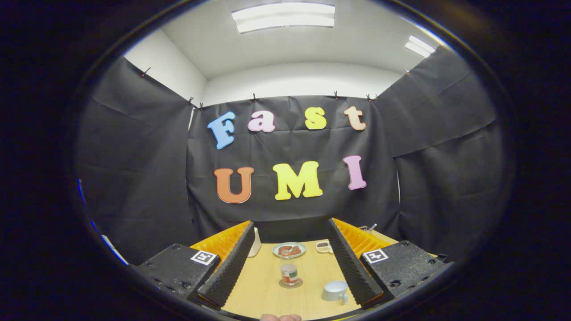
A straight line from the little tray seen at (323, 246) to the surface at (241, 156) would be 0.96 m long.
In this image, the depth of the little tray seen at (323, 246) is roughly 0.73 m.
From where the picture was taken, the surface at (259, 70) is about 1.80 m away.
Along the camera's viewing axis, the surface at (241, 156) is 1.14 m out.
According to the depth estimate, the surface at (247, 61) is 1.76 m from the camera.
